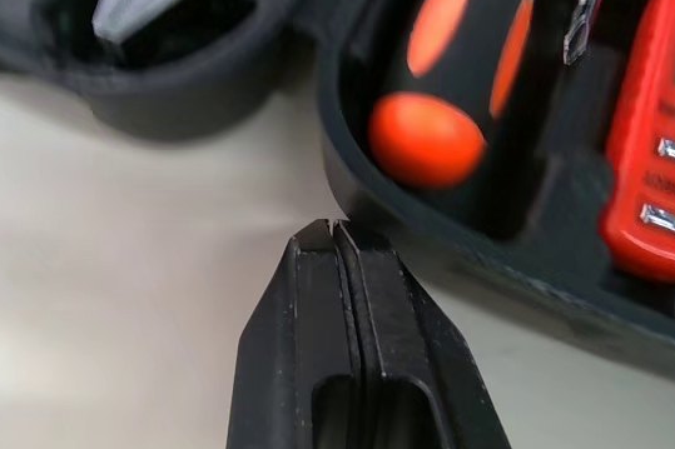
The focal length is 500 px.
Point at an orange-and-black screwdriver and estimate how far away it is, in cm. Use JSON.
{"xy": [456, 65], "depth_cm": 9.1}
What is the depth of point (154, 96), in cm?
9.0
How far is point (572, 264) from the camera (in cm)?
8.1
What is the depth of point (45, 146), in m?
0.109
